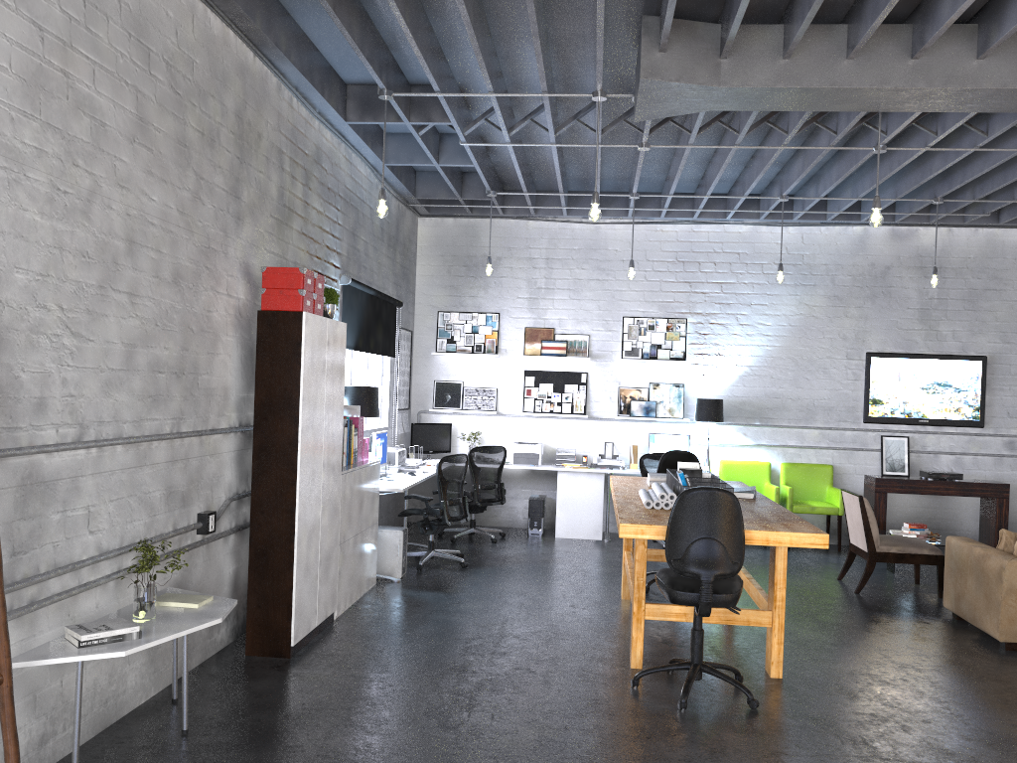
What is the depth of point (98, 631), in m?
3.656
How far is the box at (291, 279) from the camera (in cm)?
529.8
